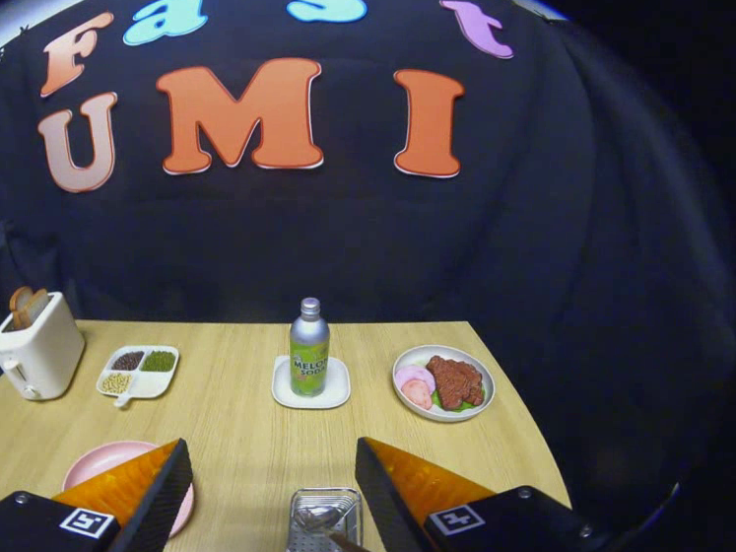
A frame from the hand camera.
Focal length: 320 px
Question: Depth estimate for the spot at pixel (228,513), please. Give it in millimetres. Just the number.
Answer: 269

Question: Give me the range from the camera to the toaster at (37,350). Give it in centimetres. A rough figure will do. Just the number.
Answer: 31

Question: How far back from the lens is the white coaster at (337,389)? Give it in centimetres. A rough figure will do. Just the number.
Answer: 53

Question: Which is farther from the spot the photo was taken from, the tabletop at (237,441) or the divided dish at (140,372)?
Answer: divided dish

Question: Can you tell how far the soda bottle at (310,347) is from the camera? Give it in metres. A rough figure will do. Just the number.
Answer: 0.45

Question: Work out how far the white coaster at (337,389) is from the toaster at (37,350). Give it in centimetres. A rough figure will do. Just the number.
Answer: 55

